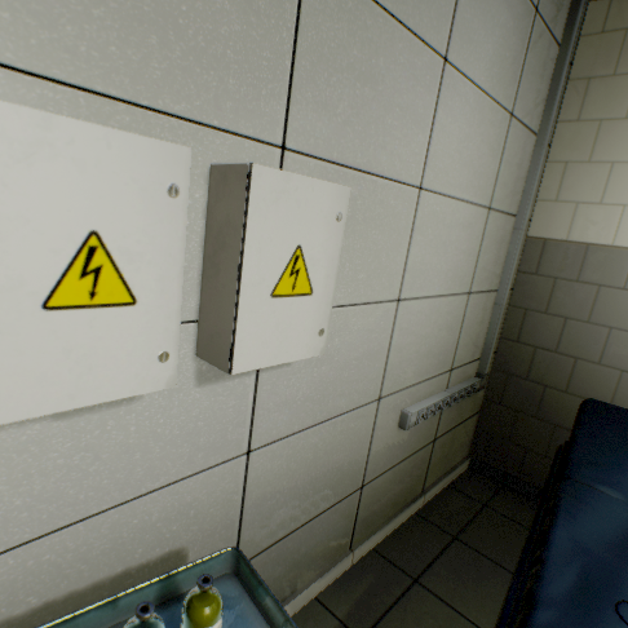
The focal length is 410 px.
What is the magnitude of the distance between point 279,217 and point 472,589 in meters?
2.25

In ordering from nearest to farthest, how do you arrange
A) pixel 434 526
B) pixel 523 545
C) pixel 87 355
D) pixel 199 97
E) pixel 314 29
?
pixel 87 355, pixel 199 97, pixel 314 29, pixel 523 545, pixel 434 526

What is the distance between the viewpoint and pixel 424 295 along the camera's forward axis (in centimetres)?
208

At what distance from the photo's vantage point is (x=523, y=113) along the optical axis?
242 cm

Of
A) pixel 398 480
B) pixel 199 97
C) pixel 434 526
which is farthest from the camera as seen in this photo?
pixel 434 526

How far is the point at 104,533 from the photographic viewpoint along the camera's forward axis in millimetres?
1045

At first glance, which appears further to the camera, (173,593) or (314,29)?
(314,29)

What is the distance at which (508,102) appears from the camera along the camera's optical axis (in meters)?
2.23

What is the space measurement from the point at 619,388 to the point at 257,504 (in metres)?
2.49

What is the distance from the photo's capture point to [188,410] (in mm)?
1155

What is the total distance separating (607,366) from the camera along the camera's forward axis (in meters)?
2.77

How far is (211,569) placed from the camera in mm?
1035

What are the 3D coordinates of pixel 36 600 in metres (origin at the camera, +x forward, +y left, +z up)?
(0.95, 0.68, -0.70)

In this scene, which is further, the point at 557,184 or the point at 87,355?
the point at 557,184

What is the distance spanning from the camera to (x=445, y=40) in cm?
166

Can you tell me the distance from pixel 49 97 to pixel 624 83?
125 inches

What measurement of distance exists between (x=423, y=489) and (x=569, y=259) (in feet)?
5.99

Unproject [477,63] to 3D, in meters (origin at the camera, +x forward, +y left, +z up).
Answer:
(1.89, -0.71, 1.09)

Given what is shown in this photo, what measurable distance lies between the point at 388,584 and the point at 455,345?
1.37m

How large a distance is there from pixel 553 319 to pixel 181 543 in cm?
276

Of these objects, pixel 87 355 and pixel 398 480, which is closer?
pixel 87 355

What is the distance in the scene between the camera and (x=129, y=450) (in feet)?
3.43

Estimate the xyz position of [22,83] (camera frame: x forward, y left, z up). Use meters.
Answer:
(0.71, 0.51, 0.40)
